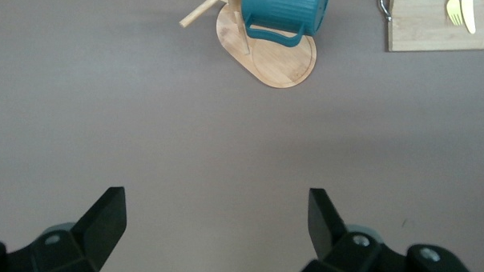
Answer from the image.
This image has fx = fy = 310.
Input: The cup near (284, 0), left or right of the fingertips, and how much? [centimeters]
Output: 6.9 cm right
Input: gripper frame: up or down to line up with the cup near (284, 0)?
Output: up
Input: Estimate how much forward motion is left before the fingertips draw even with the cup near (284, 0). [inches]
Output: 8.9 in
